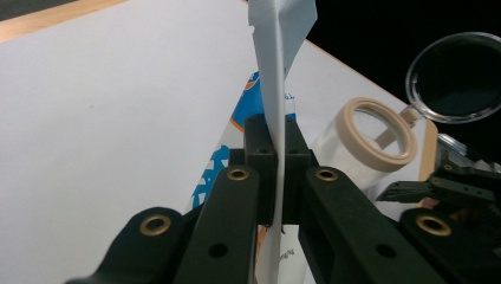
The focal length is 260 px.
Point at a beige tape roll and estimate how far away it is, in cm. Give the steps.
Location: (378, 160)
Edge pixels: (345, 104), (404, 164)
Span in the image = √((404 - 345)² + (164 - 104)²) = 84 px
Real span ≈ 7.5 cm
Depth = focal length × real span / span in the image = 260 × 7.5 / 84 = 23.2 cm
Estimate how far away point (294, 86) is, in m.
0.393
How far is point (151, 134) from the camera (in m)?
0.275
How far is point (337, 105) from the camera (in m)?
0.399
